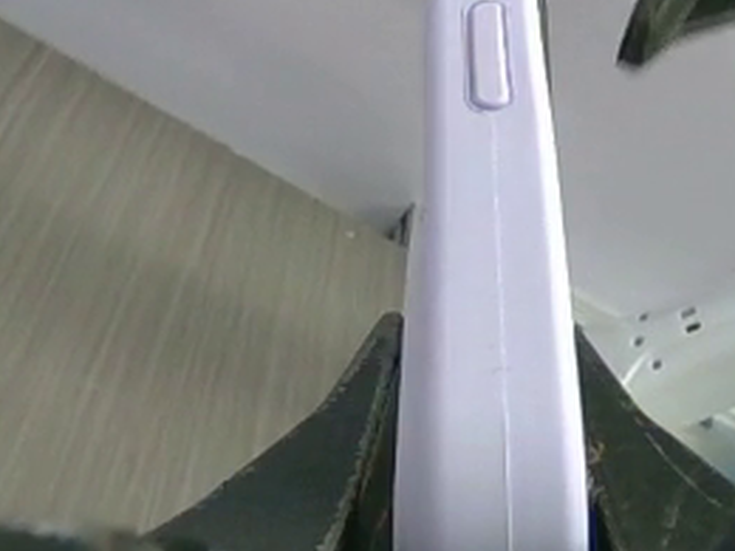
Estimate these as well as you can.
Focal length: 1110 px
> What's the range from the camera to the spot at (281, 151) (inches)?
34.1 in.
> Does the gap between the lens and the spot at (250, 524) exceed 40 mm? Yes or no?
Yes.
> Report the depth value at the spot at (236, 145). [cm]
86.5 cm.
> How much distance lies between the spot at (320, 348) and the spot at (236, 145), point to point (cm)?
21.6 cm.
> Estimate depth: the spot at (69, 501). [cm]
55.2 cm.
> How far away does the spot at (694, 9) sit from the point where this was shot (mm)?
261 mm.
